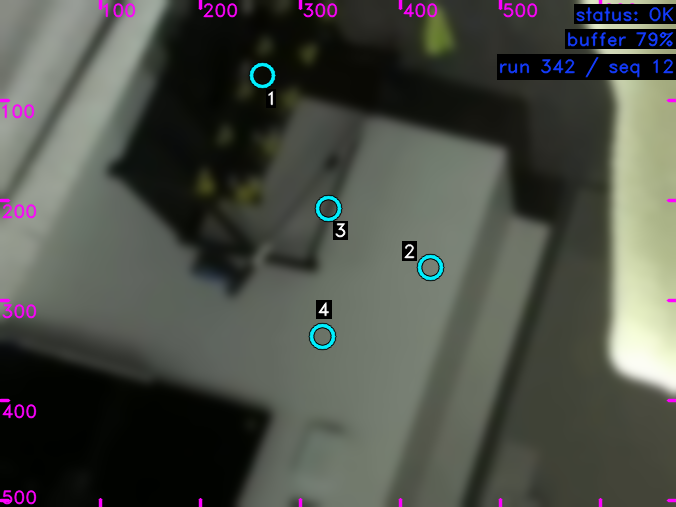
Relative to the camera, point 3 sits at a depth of 3.26 meters.
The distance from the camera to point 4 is 3.11 meters.
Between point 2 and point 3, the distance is 0.32 meters.
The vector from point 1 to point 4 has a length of 0.67 meters.
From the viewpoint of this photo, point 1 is 3.01 meters away.
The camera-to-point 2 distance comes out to 3.17 meters.
